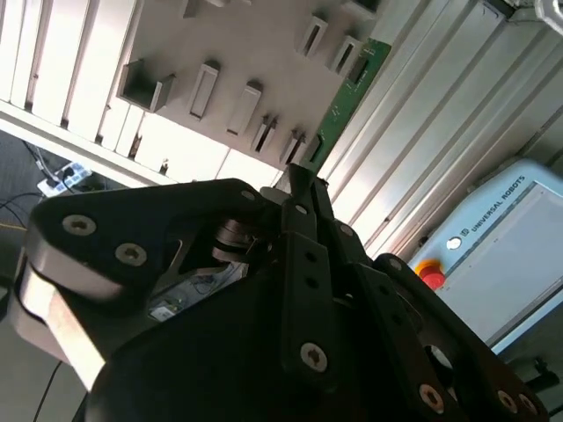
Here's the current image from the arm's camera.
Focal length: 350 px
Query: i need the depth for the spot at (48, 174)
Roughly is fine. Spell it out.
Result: fifty-one inches
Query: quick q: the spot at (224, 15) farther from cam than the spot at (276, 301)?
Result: yes
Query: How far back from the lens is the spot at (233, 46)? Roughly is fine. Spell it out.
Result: fourteen inches
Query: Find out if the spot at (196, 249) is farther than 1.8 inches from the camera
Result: yes
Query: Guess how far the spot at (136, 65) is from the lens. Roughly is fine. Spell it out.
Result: thirteen inches
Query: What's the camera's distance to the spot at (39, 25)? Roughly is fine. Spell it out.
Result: fourteen inches
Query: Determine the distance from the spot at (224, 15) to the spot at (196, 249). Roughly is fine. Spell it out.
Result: twelve inches
